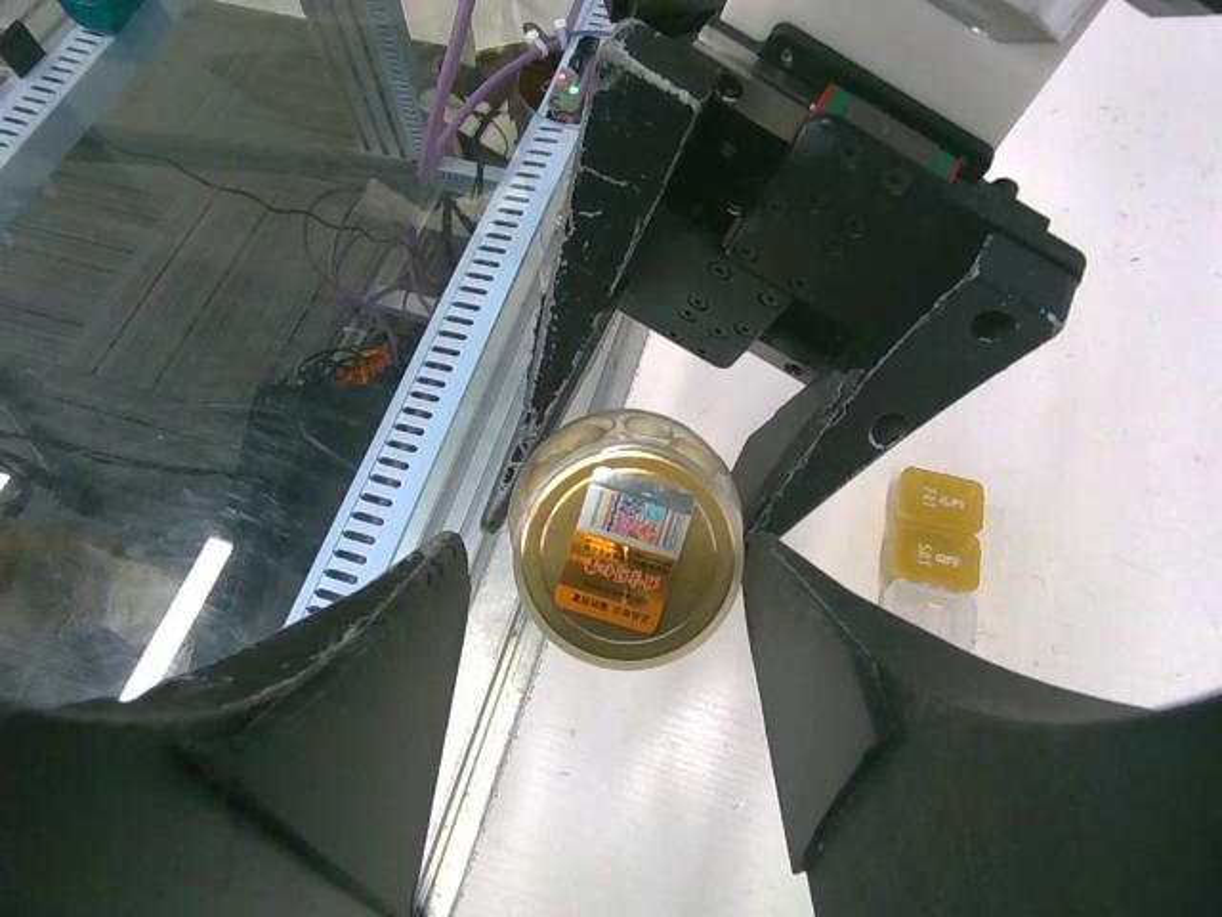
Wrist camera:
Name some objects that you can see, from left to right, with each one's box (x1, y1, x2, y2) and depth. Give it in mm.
1. small yellow container: [508, 409, 743, 669]; 125 mm
2. small yellow container: [884, 523, 981, 592]; 350 mm
3. small yellow container: [892, 466, 985, 535]; 362 mm

